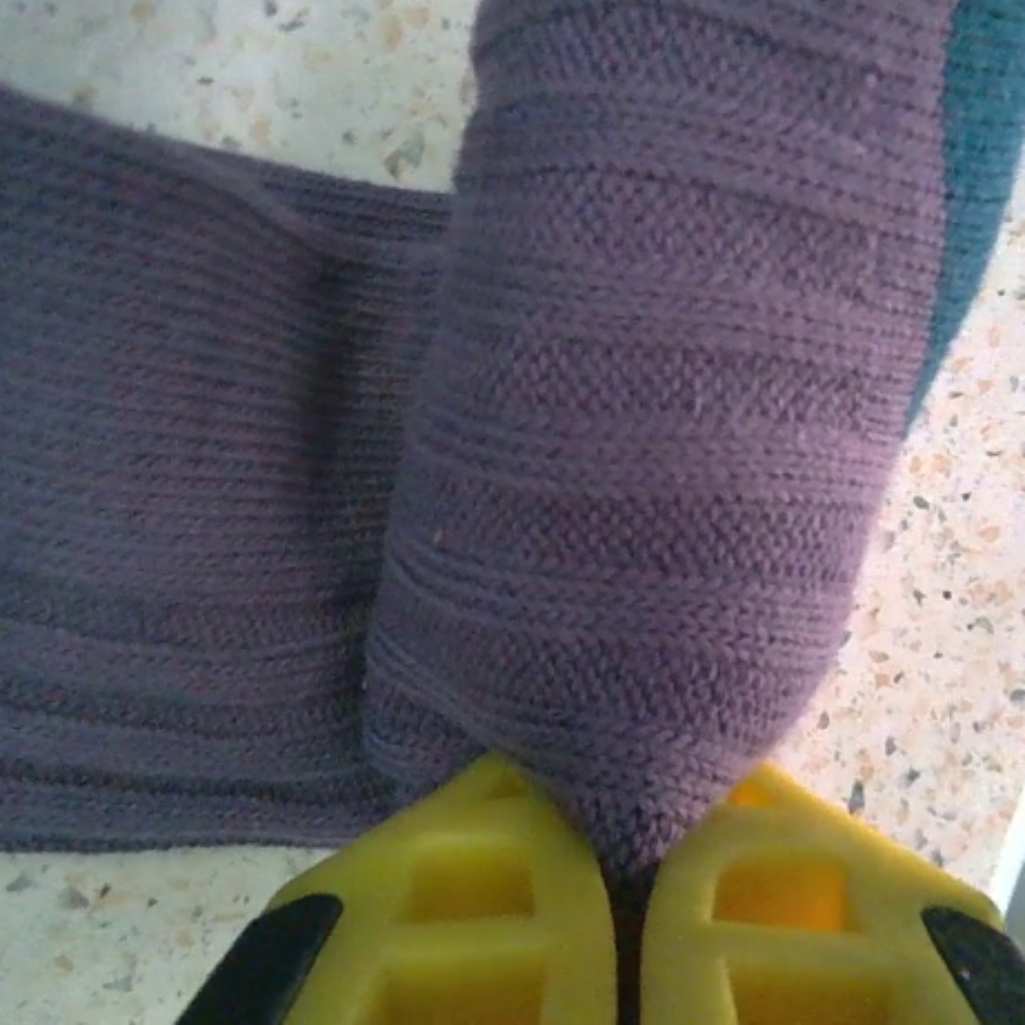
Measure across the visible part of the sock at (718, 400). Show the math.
Physical span ≈ 4.3 cm
Edge pixels: (433, 336), (900, 441)
Span in pixels = √((900 - 433)² + (441 - 336)²) = 479 px
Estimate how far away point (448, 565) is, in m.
0.075
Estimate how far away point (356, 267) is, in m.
0.100
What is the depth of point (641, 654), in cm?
7.0
